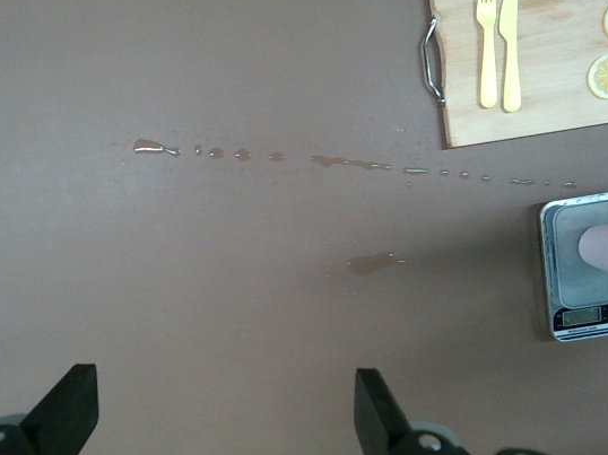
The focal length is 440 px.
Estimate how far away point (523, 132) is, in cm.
59.3
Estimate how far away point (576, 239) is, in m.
0.59
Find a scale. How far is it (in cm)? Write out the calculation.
Pixel: (565, 289)
Endpoints: (575, 198), (575, 340)
Apparent size = 340 − 198 = 142 px
Real size ≈ 20.4 cm
Depth = focal length × real size / apparent size = 440 × 20.4 / 142 = 63.2 cm
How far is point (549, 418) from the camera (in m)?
0.65
